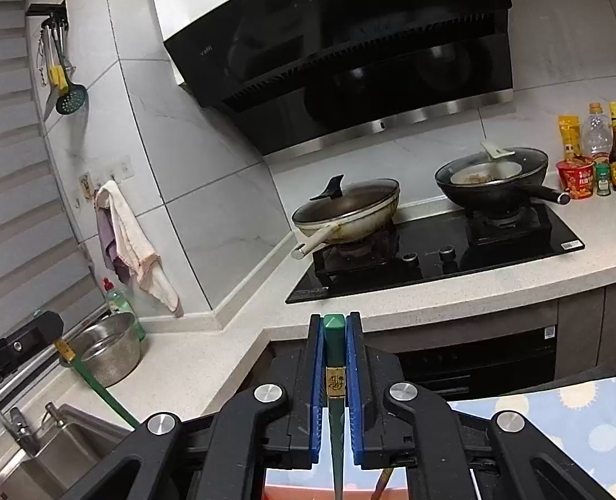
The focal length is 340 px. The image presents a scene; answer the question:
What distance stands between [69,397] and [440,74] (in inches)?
56.45

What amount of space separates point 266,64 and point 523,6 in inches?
34.42

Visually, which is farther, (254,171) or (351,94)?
(254,171)

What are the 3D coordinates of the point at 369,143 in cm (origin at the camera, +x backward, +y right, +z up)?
(-113.9, 20.9, 36.6)

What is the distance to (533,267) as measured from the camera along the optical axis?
24.47 inches

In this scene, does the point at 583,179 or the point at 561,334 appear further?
the point at 583,179

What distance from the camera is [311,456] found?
6.6cm

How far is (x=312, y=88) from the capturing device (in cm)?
96.4

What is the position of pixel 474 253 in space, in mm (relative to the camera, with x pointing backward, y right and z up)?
(-774, 404, -9)

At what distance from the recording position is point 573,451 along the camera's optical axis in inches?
11.51

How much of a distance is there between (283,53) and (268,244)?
2.109 ft

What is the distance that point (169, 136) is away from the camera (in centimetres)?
83.0

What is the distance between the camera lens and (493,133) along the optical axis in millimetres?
978

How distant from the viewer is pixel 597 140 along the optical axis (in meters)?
0.779

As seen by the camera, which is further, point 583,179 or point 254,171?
point 254,171

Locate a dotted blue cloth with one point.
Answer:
[607,446]

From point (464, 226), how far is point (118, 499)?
1.023m

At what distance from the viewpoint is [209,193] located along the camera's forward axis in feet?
3.127
